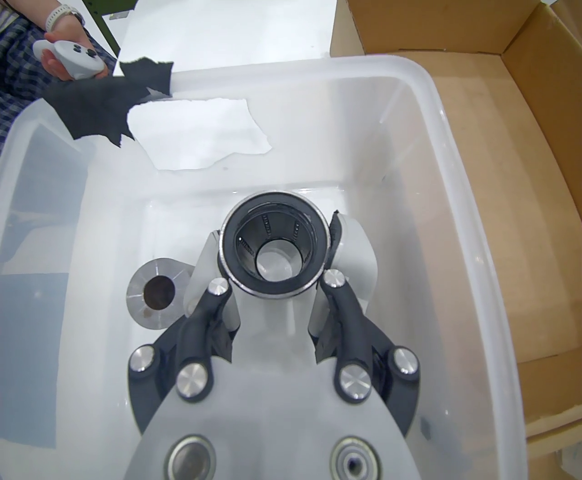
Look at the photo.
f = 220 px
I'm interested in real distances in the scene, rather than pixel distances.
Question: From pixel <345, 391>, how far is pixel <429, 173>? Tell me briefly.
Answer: My estimate is 8.5 centimetres.

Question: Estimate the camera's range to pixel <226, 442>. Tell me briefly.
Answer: It's about 4.7 centimetres away.

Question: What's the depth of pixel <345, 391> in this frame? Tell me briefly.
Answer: Somewhere near 5.4 centimetres.

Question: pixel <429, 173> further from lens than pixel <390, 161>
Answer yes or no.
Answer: no

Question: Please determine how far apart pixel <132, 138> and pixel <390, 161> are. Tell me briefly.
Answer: Straight line: 14.5 centimetres.

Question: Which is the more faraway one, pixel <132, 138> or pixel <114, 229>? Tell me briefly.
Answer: It's pixel <114, 229>.

